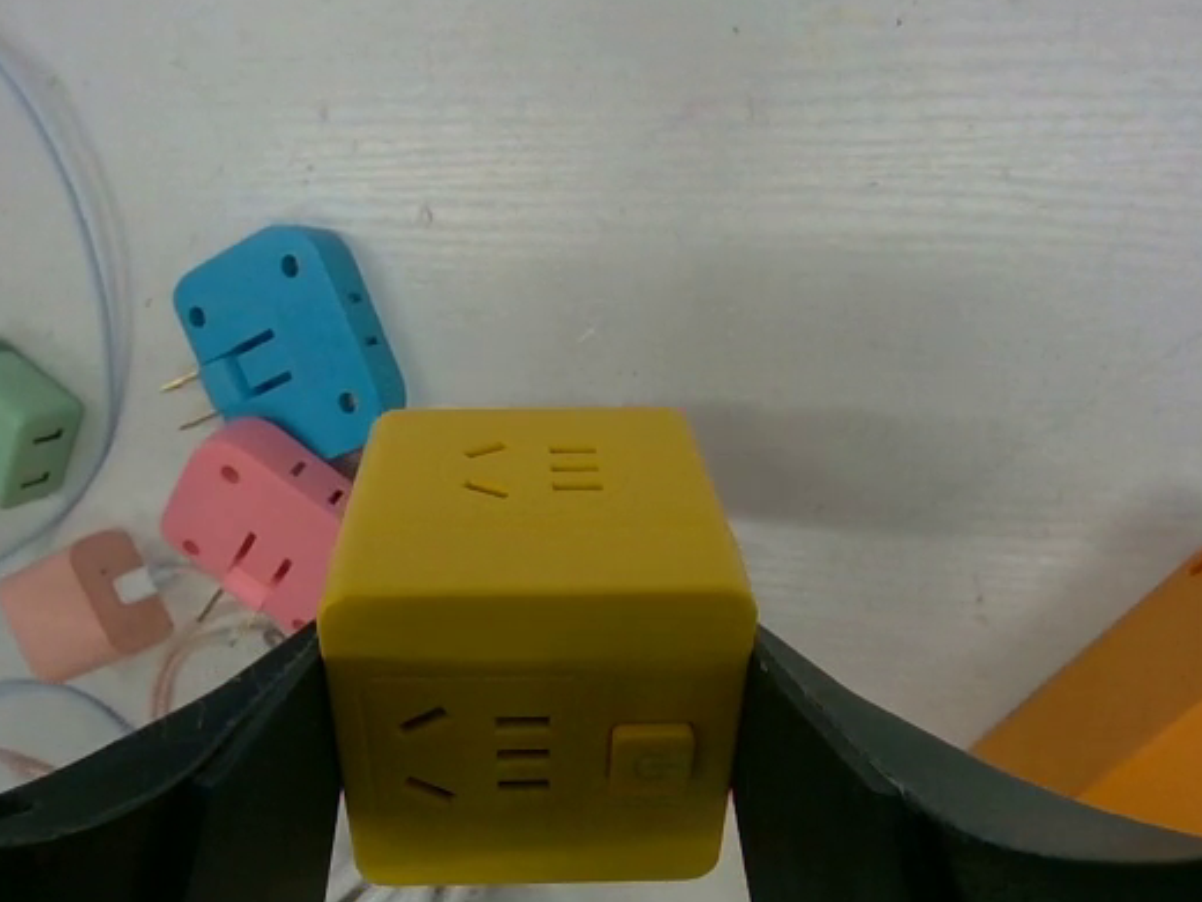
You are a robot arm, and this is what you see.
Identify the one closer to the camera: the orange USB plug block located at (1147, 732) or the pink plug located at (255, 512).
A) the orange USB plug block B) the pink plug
A
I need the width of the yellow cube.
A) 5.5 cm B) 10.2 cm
A
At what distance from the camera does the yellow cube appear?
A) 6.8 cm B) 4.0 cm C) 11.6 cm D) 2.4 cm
C
